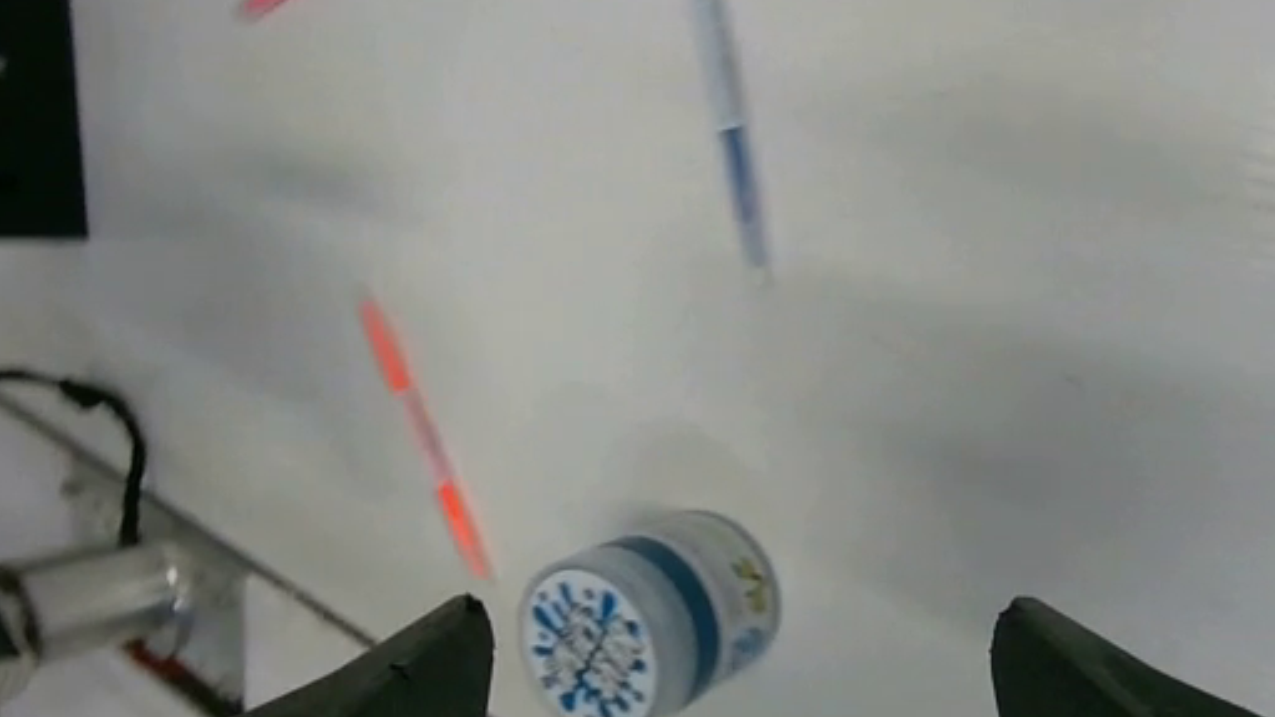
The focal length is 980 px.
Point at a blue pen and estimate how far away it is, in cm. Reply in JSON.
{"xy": [728, 105], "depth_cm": 33.1}
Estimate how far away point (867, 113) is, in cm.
30.7
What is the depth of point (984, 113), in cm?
28.8
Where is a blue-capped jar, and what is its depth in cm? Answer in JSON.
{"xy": [661, 611], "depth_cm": 31.4}
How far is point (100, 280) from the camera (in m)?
0.585
